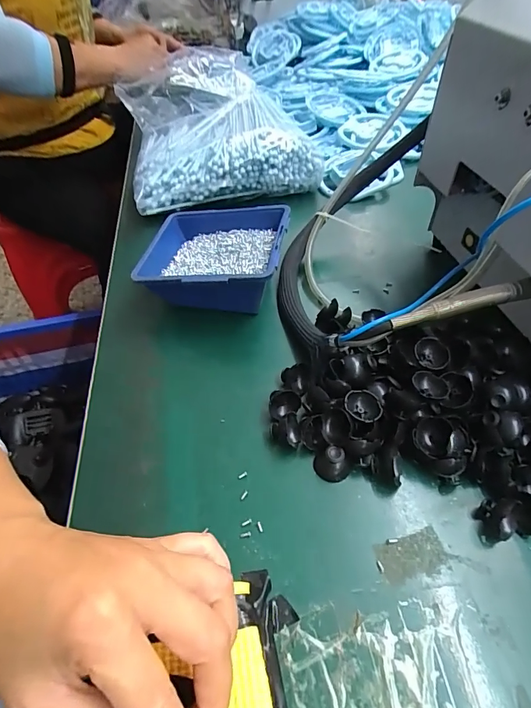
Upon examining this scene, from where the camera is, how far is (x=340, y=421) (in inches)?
11.35

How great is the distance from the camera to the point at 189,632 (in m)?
0.160

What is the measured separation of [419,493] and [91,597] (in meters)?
0.221

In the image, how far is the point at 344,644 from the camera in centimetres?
22.6

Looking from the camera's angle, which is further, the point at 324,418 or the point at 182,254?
the point at 182,254

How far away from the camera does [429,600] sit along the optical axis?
239 millimetres

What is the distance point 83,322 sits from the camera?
36.95 inches

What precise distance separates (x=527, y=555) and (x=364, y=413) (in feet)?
0.438

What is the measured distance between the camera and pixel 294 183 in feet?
1.809

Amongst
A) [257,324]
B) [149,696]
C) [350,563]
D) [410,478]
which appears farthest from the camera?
[257,324]

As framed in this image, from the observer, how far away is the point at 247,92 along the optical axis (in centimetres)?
67.8

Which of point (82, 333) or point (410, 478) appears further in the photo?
point (82, 333)

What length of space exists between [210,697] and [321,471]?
0.154 metres

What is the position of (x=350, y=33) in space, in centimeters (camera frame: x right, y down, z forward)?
(22.0, -82.8, 102.6)

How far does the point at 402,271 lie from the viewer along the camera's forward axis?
1.563 feet

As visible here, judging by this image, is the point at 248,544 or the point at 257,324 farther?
the point at 257,324

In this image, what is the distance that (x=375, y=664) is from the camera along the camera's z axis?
0.220 meters

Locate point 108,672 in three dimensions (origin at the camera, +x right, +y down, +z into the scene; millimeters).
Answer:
(-57, 114, 143)

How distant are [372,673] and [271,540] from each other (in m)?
0.088

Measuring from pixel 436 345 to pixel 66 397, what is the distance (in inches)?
36.66

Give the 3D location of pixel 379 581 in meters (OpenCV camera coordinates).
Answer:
(0.071, 0.141, 0.246)

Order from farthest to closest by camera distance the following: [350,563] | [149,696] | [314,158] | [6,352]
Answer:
1. [6,352]
2. [314,158]
3. [350,563]
4. [149,696]

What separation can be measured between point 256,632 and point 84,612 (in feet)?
0.368
